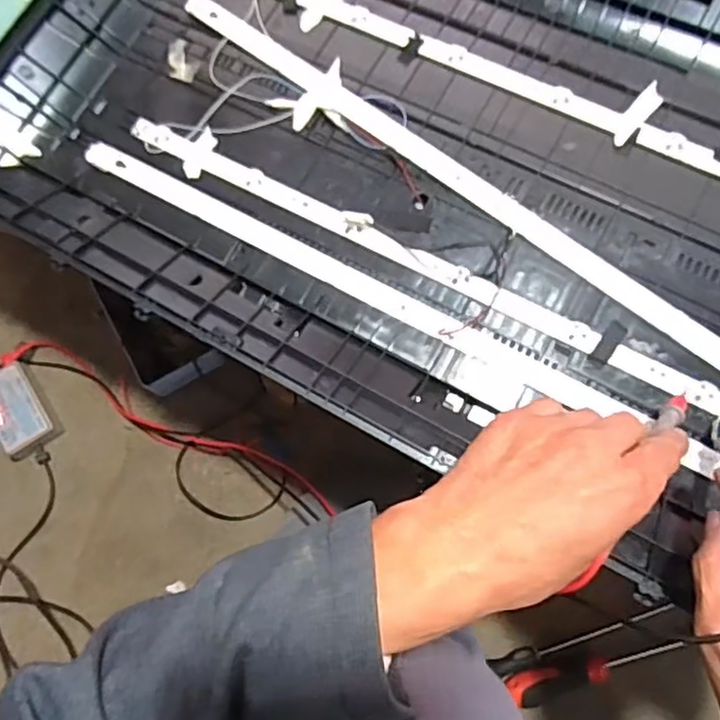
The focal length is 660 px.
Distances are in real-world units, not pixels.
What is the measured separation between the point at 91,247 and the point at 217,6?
9.24 inches

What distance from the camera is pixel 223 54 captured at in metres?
0.516

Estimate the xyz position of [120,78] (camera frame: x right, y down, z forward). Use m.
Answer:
(-0.197, -0.232, 0.525)

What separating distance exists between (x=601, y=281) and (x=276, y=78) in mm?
287

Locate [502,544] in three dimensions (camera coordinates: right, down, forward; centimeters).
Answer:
(6.4, 8.3, 30.5)

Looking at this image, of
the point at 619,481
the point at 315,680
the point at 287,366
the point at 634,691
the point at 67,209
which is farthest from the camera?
the point at 634,691

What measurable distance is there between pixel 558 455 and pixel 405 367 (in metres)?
0.147

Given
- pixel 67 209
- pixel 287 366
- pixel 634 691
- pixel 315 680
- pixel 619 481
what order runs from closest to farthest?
1. pixel 315 680
2. pixel 619 481
3. pixel 287 366
4. pixel 67 209
5. pixel 634 691

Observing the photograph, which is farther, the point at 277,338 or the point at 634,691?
the point at 634,691

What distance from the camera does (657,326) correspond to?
44.2cm

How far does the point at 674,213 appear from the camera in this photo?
46.2 cm

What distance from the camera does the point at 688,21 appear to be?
1.574 feet

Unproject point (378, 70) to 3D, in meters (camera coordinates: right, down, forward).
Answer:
(0.014, -0.226, 0.505)

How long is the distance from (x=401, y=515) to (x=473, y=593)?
1.85 inches

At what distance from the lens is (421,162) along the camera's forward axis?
1.581 ft

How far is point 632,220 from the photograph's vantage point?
1.521 ft

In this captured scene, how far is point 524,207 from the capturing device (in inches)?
18.44

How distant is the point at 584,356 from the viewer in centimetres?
44.4

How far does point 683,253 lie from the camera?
0.455 meters

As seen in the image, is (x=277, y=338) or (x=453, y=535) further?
(x=277, y=338)

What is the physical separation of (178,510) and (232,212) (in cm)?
38.2

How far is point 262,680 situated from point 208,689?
0.081 ft

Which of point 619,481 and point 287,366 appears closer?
point 619,481
